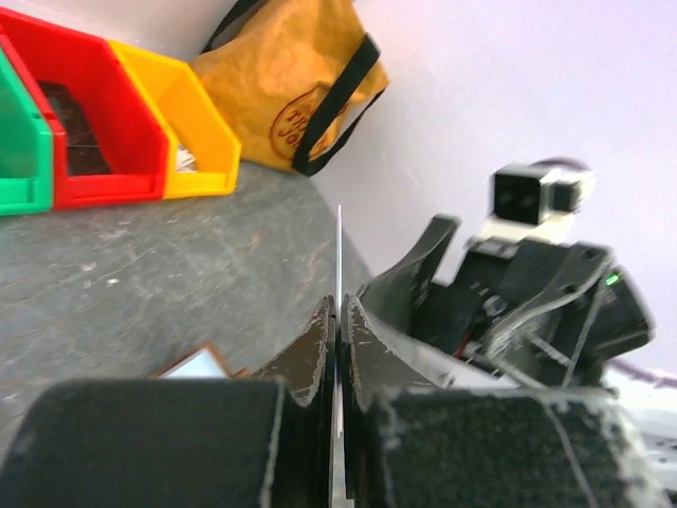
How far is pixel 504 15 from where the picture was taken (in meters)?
0.69

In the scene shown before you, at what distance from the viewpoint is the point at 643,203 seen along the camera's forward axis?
65.5 centimetres

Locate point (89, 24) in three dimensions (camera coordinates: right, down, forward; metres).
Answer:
(-0.353, -0.318, 0.566)

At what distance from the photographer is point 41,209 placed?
13.58 inches

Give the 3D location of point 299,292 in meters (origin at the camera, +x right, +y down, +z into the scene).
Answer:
(-0.066, 0.055, 0.608)

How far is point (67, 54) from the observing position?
0.43 m

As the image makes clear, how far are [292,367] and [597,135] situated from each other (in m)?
0.75

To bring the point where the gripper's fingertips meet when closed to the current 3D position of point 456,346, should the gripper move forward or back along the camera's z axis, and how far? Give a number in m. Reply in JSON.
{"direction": "forward", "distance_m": 0.139}

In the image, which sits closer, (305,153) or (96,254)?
(96,254)

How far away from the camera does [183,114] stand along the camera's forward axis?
562mm

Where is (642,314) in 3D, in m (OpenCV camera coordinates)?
(0.226, 0.045, 0.311)

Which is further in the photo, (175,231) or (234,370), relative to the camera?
(175,231)

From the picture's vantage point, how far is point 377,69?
0.63 meters

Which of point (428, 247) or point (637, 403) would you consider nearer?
point (428, 247)

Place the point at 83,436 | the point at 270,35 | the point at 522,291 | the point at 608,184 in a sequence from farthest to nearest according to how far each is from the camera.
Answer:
the point at 608,184 → the point at 270,35 → the point at 522,291 → the point at 83,436

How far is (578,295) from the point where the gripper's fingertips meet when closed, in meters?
0.16

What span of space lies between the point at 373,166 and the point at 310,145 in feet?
0.58

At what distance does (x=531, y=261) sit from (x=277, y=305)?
352 mm

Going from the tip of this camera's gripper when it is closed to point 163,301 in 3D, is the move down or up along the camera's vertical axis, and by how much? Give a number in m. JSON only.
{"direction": "down", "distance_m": 0.027}

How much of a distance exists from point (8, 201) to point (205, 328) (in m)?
0.21

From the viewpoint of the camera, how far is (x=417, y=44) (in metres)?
0.75

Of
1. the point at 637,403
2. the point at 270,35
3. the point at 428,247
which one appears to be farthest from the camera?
the point at 270,35

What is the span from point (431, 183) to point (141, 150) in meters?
0.51

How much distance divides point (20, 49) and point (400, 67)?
579mm

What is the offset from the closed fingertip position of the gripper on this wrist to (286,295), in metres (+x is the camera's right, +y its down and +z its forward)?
(-0.080, 0.037, 0.430)

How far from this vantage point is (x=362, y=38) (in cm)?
59.2

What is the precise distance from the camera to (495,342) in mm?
201
